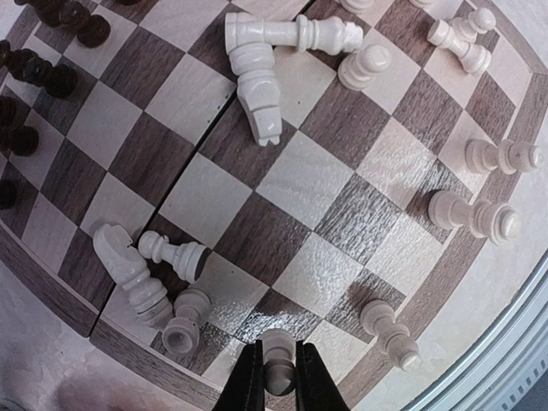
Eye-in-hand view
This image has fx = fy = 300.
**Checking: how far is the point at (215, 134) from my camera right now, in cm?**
11.9 cm

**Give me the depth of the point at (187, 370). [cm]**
13.2 cm

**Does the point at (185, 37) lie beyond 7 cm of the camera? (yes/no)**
yes

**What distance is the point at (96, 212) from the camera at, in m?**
0.120 m

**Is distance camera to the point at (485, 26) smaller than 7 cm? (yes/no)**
no

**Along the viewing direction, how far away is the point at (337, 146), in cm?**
12.3 cm

